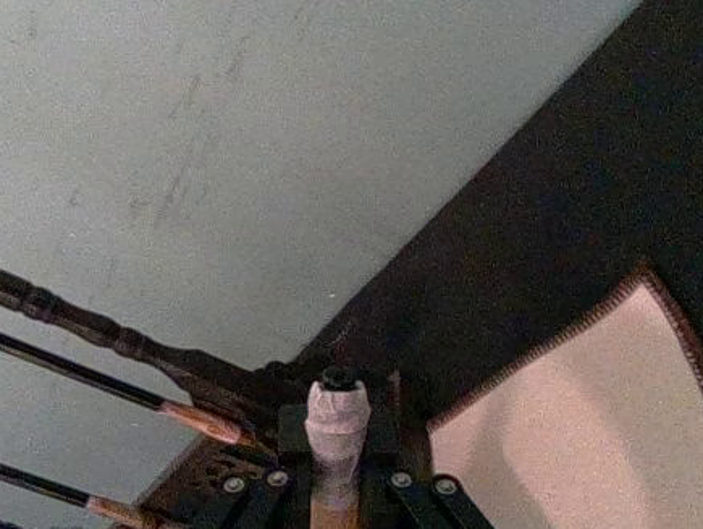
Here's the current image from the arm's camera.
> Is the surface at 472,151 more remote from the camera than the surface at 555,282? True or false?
True.
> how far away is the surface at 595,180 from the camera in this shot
30.5 centimeters.
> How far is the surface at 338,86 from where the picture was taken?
37.5 centimeters.
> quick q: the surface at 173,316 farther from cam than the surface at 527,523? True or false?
True.
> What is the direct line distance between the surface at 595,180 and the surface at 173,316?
35.8 centimeters.
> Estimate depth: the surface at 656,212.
26.6 centimeters.
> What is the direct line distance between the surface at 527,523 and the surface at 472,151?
22.7 centimeters.
